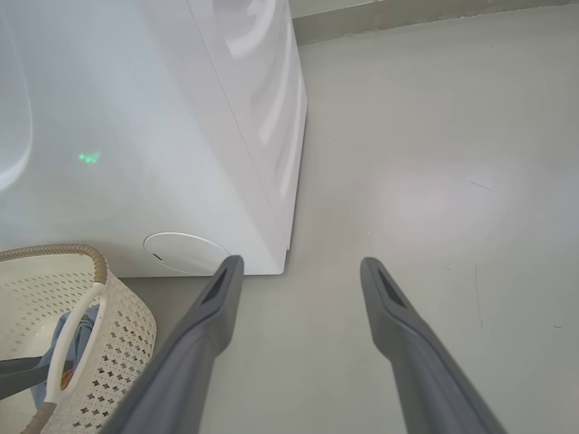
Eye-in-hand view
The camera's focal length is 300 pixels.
What distance separates the round cap at (184, 254) from the camera?
(A) 20.2 cm
(B) 33.5 cm
Answer:
B
I want to know how far the washer at (147, 120) is from the camera.
(A) 12.8 cm
(B) 8.5 cm
(C) 19.4 cm
Answer:
C
So is point (181, 87) further from the camera than 11 cm, would you say?
(A) Yes
(B) No
Answer:
A
Say the depth of point (354, 232).
(A) 39.3 cm
(B) 64.2 cm
Answer:
A
Estimate the camera's range to point (96, 37).
(A) 3.3 cm
(B) 1.5 cm
(C) 7.1 cm
(D) 15.4 cm
Answer:
D
Is the camera closer to point (493, 110) than to point (105, 177)?
(A) Yes
(B) No
Answer:
B
what depth is point (169, 26) at
(A) 56.6 cm
(B) 30.1 cm
(C) 16.0 cm
Answer:
C
